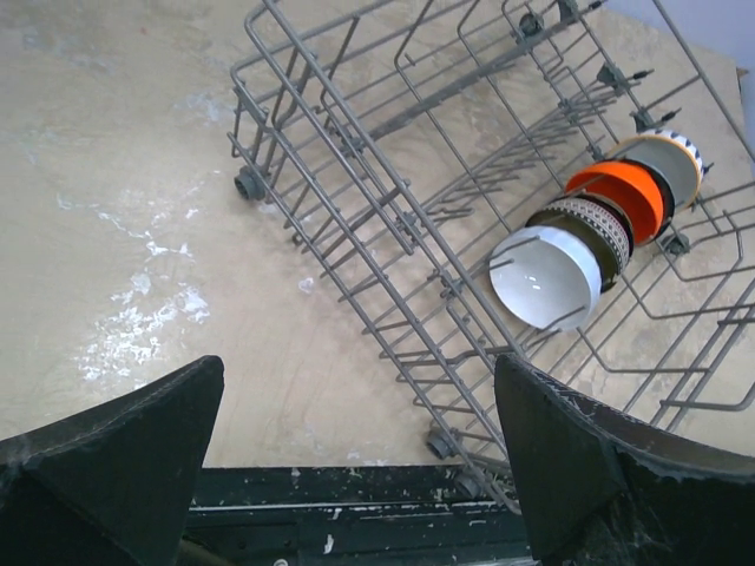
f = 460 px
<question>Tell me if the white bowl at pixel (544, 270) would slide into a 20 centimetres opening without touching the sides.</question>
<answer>Yep.</answer>
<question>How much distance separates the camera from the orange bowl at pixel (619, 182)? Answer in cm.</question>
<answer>49 centimetres.</answer>
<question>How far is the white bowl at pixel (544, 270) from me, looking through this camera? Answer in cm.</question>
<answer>50 centimetres.</answer>
